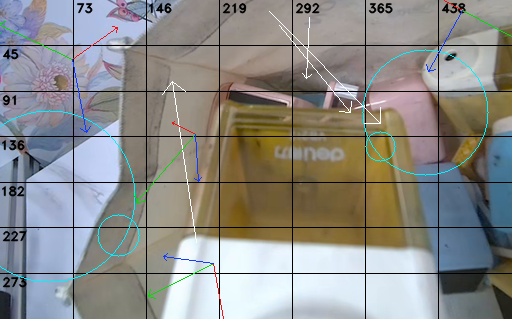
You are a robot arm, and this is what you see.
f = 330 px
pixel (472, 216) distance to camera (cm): 22
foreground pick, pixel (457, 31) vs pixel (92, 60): pixel (457, 31)
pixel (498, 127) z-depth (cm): 19
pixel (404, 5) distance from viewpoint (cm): 18
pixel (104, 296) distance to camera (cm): 19
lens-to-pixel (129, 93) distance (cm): 16
